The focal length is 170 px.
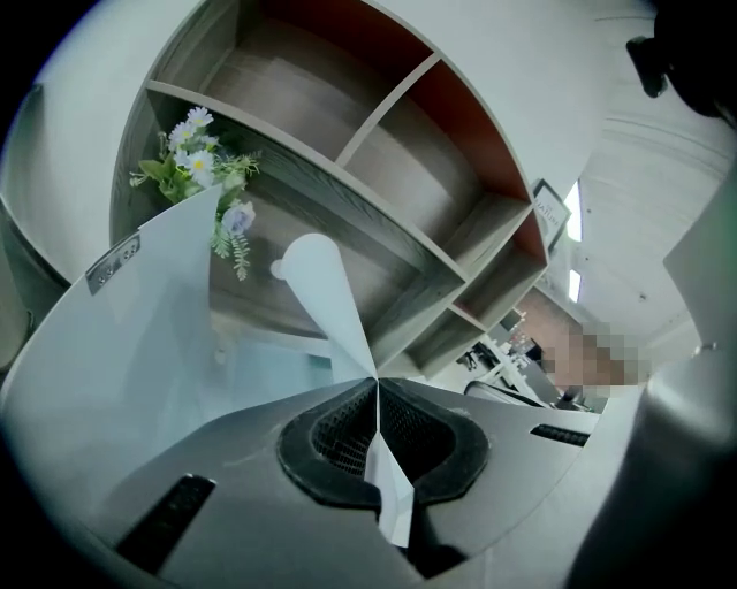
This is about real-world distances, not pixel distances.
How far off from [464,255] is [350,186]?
0.29 meters

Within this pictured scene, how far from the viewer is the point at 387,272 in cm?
42.5

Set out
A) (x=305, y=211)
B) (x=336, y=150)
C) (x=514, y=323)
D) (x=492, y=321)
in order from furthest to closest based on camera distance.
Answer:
(x=514, y=323), (x=492, y=321), (x=305, y=211), (x=336, y=150)

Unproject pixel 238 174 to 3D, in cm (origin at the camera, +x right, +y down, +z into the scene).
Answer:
(-20.3, -18.1, 19.3)

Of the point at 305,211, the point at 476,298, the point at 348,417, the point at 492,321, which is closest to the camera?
the point at 348,417

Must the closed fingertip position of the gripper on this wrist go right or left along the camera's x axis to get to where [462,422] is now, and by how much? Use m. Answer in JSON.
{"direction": "right", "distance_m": 0.027}

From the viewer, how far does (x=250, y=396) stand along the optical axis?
22.0cm

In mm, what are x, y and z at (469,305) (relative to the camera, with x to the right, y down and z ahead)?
(332, 42, 558)

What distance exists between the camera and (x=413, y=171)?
0.30m

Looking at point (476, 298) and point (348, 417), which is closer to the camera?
point (348, 417)

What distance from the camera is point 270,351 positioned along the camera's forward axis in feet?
0.95

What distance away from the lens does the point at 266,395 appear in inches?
9.39

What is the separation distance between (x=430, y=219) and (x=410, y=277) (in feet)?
0.52

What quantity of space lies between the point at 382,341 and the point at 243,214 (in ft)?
1.34

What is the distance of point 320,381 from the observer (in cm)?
30.9

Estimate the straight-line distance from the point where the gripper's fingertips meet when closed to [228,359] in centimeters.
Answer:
29.0

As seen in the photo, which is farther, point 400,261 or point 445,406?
point 400,261

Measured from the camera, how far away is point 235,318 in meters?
0.32

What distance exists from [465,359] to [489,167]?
365.1 cm

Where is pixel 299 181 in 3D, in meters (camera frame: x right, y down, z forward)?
(-0.125, -0.193, 0.255)

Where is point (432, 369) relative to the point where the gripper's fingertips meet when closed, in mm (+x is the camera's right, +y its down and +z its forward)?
(203, 220, 464)

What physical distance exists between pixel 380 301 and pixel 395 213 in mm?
290

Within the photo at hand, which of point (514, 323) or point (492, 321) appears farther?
point (514, 323)

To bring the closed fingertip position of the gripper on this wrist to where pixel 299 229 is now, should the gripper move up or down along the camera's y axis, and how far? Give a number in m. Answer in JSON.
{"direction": "up", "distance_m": 0.180}

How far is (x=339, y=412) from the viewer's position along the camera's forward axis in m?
0.07

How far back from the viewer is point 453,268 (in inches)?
11.61

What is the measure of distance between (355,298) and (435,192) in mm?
316
